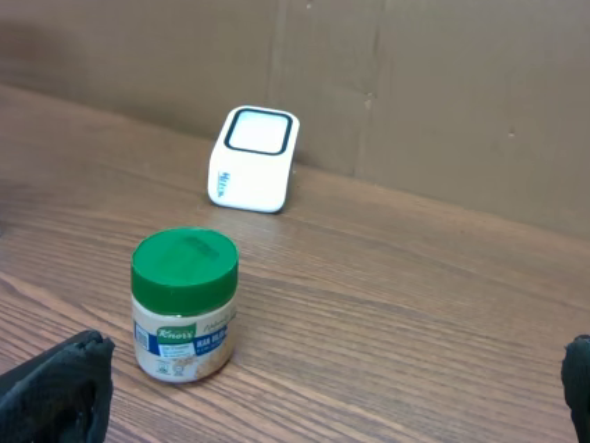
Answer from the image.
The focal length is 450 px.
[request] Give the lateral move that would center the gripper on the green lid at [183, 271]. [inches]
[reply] Left 3.9 inches.
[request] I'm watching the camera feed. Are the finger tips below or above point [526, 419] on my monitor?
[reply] Above.
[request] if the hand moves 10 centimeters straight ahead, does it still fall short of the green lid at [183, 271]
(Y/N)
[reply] Y.
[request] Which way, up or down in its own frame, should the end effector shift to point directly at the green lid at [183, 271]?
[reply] Down.
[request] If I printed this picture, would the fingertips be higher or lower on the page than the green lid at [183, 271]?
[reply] Lower.
